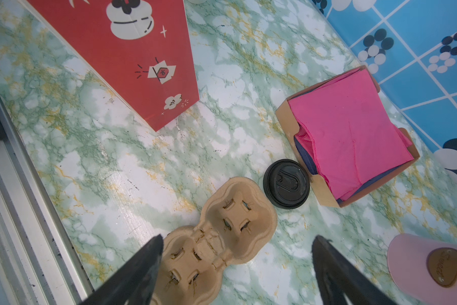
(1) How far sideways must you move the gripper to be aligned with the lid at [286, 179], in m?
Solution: 0.102 to the right
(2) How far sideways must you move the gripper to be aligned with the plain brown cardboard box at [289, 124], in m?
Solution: 0.112 to the right
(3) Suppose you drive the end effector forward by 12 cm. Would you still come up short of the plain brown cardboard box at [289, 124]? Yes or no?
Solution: yes
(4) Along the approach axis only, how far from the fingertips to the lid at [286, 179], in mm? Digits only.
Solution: 209
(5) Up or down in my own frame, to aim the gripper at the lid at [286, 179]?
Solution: down
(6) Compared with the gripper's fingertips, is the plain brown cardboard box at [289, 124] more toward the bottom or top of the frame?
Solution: top
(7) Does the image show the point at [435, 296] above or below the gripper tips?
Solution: below
